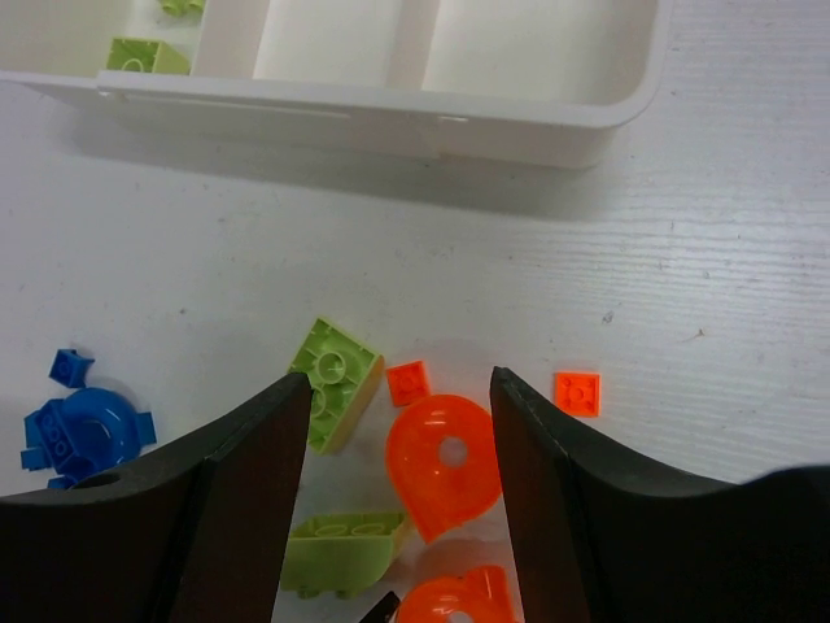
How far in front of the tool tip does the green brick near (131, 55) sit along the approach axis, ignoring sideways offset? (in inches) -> Only counting the approach direction, the green brick near (131, 55) is forward of the fingertip plane by 6.7 inches.
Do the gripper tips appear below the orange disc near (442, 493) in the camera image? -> No.
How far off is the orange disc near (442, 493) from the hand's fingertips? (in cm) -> The orange disc near (442, 493) lies roughly 7.0 centimeters from the fingertips.
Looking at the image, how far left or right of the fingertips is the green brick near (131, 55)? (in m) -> The lateral move that lines the hand up with the green brick near (131, 55) is 0.131 meters left.
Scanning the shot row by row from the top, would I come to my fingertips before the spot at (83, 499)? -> Yes.
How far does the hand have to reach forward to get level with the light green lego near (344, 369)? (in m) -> Counting only the direction the gripper points, the light green lego near (344, 369) is ahead of the jaw tips by 0.033 meters.
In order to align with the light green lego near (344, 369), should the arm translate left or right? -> Relative to the end effector, the light green lego near (344, 369) falls on the left.
